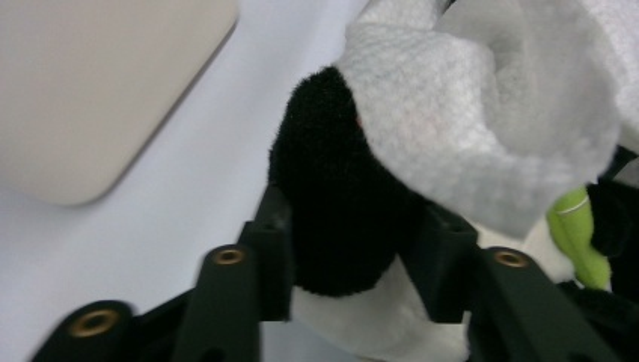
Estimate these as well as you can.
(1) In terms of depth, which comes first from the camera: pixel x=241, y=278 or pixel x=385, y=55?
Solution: pixel x=241, y=278
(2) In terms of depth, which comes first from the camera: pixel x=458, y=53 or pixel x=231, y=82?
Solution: pixel x=458, y=53
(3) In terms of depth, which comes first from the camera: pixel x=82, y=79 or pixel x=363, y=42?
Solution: pixel x=363, y=42
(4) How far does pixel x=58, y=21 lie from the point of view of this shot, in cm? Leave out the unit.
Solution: 17.5
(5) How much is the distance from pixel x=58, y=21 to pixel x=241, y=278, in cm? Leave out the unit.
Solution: 19.9
